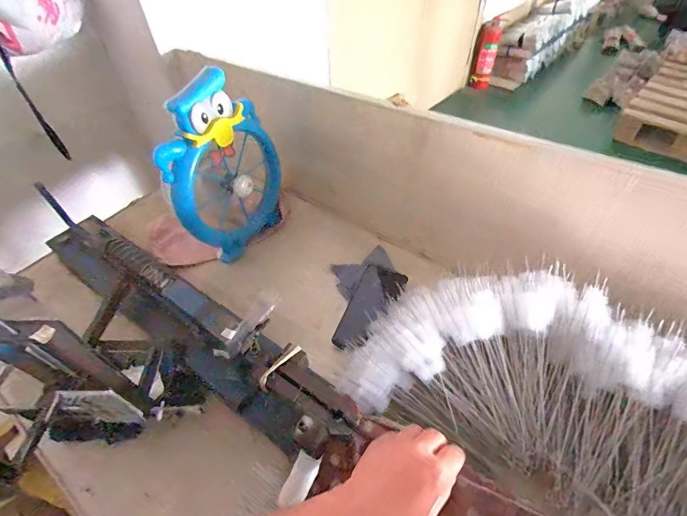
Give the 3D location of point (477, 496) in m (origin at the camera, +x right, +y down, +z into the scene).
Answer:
(0.142, 0.251, 0.380)

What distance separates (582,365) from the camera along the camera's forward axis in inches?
16.58

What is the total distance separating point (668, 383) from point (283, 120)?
0.71 meters

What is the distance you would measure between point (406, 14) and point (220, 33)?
4.200 ft

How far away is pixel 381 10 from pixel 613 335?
1888mm

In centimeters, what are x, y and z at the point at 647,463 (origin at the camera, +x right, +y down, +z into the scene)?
(33.4, 22.6, 39.7)

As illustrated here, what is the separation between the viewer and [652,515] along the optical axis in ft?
1.28

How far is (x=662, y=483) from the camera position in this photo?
39.1 centimetres

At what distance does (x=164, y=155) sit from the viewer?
55.6 centimetres

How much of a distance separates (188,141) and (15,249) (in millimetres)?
732

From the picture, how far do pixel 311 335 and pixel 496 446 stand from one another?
32.8cm

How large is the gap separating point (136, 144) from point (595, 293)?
3.908 feet

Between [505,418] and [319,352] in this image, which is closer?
[505,418]

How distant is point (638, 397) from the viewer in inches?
15.82

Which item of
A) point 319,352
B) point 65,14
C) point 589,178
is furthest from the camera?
point 65,14

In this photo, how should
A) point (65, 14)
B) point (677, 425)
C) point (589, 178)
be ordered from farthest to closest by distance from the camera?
point (65, 14), point (589, 178), point (677, 425)

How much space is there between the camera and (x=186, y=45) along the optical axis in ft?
3.00

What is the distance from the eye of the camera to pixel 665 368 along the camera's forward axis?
15.72 inches

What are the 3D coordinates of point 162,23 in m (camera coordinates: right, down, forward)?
(-0.394, -0.510, 0.785)

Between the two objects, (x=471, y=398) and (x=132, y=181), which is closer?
(x=471, y=398)

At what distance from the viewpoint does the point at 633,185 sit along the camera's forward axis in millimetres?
446

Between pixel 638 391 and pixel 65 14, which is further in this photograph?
pixel 65 14

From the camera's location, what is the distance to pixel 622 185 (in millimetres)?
452
